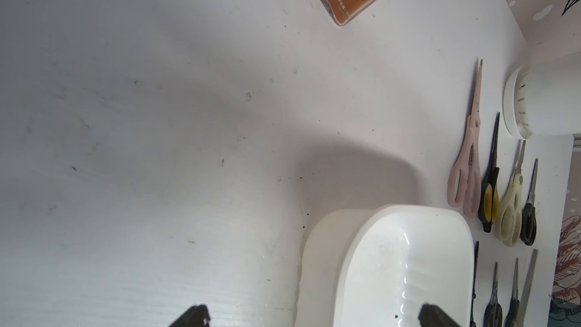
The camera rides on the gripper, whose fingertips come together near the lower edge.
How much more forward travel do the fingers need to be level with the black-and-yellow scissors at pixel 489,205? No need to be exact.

~9 inches

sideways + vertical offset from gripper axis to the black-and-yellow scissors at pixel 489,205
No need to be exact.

10 inches to the right, then 4 inches down

